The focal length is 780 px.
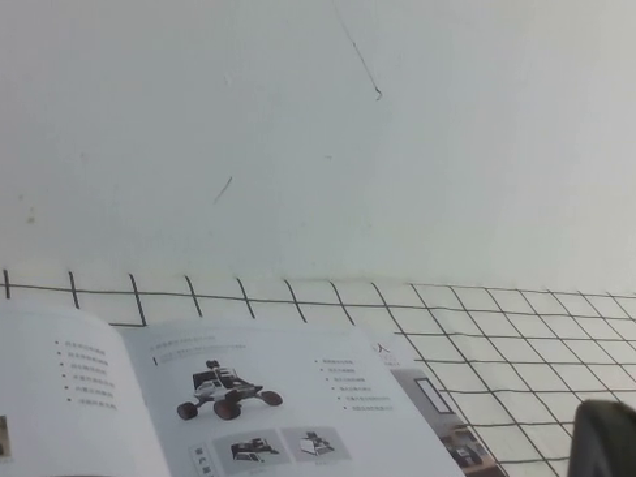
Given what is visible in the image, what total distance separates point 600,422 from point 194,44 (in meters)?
0.52

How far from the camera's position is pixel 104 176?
24.13 inches

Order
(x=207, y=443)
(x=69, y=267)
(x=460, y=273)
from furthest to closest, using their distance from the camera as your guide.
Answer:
(x=460, y=273), (x=69, y=267), (x=207, y=443)

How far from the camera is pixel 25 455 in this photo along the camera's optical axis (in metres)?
0.43

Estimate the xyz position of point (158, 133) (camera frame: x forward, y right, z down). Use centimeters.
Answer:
(60.9, -12.3, -8.1)

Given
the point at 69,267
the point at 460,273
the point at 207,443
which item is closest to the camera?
the point at 207,443

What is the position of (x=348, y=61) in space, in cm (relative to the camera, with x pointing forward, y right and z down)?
(64.1, 2.5, -14.3)

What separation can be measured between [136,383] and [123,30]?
24.4 cm

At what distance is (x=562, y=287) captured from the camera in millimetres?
920

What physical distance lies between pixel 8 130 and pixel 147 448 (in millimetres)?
248

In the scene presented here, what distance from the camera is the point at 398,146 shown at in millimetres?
710

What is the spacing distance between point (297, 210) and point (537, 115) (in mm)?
250

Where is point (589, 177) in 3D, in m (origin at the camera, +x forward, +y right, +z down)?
(0.833, 0.286, -0.064)

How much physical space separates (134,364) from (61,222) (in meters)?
0.14

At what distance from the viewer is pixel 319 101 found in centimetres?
65.1

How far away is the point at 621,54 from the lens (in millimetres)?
751

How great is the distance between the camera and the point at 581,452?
107mm

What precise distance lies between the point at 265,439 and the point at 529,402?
0.928 feet

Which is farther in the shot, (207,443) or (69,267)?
(69,267)

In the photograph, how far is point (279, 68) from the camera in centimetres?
61.9

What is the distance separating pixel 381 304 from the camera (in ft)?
2.51

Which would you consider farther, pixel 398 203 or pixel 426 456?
pixel 398 203

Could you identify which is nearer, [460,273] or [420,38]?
[420,38]
